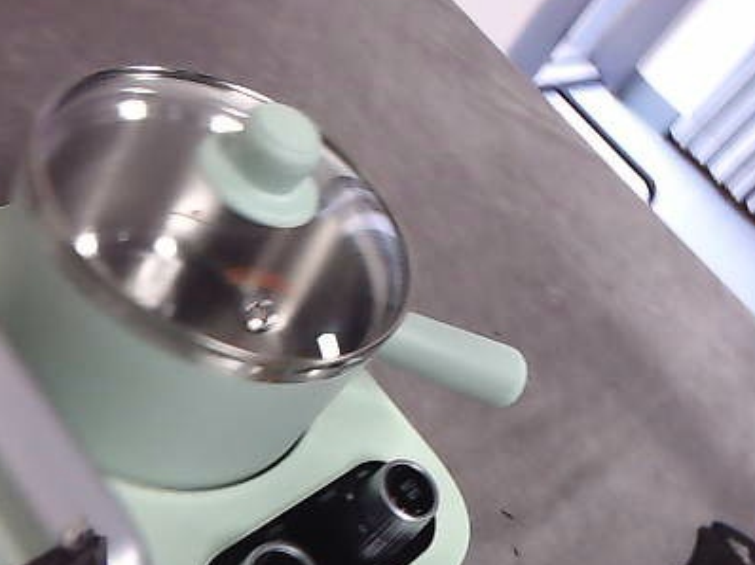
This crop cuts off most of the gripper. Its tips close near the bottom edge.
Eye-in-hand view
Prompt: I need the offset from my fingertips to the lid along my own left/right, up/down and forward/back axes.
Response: Move the gripper 0.08 m left, 0.01 m up and 0.21 m forward.

